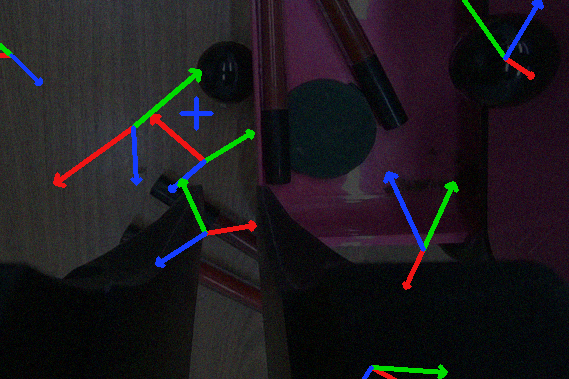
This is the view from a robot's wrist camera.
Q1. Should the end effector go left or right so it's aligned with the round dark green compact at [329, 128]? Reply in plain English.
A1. Horizontally, the round dark green compact at [329, 128] is offset from the gripper to the right.

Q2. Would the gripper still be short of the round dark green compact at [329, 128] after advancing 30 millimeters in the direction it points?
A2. Yep.

